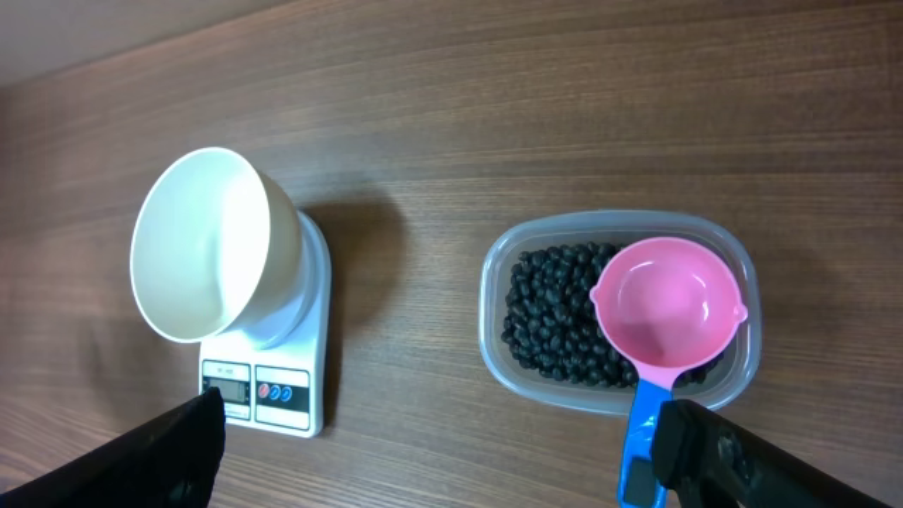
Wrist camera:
(1) As seen from the camera, a string stretched from the gripper to the scoop at (666, 298) would run in which direction, left or right?
Solution: right
(2) If you counted objects on each side of the photo's vertical midline, which side's count, left or right, would include the scoop at (666, 298)?
Solution: right
